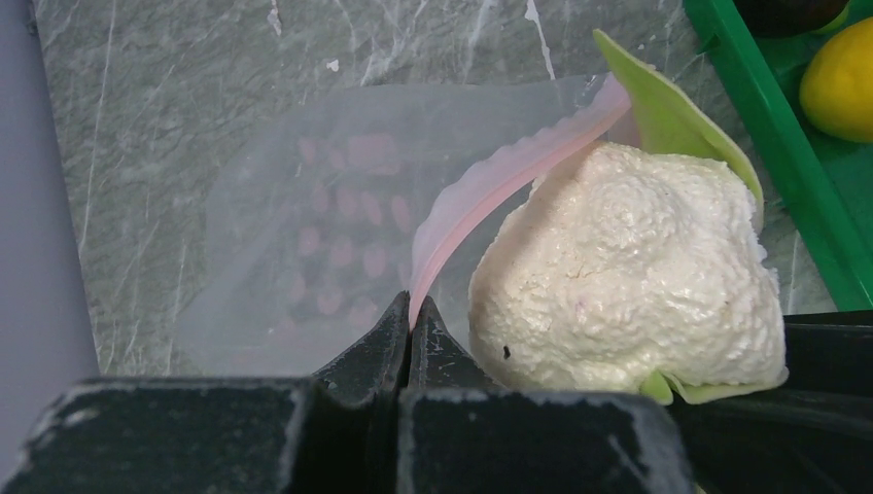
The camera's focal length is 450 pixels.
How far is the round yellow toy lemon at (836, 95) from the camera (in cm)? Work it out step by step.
Physical size ≈ 6.2 cm
Edge pixels: (836, 35), (836, 136)
Apparent size = 136 − 35 = 101 px
Depth = focal length × physical size ÷ apparent size = 450 × 6.2 ÷ 101 = 27.6 cm
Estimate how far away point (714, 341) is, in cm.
9.9
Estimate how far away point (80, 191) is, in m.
0.463
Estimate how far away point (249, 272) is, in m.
0.415
